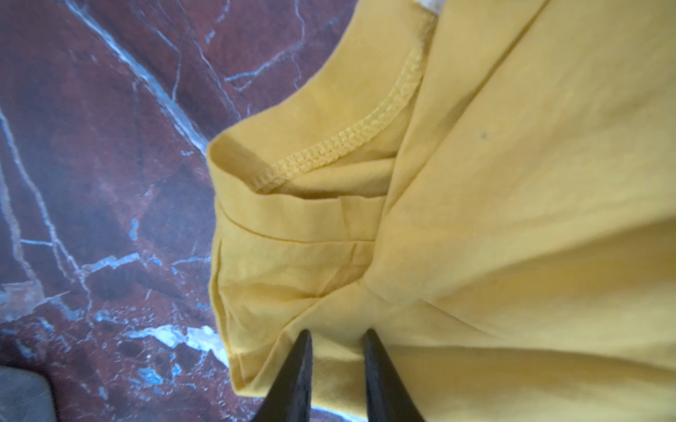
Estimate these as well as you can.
Q1. Along the viewing direction, how far away is the spot at (346, 69), in centimeters? Number only.
A1. 7.4

Q2. depth from camera for the spot at (203, 119)
I need it in centimeters. Number only.
A2. 8.2

Q3. What is the depth value of the spot at (110, 98), in centimeters? Number only.
A3. 8.2

Q4. Let me know whether the spot at (389, 114) is farther from the camera than 5 cm.
A4. yes

Q5. Tell me how far into the scene the spot at (576, 85) sits, measured from the camera. I need it in centimeters. Number only.
A5. 6.8

Q6. How far is the spot at (578, 117) located from the spot at (110, 98), in centimeters? Number only.
A6. 15.0

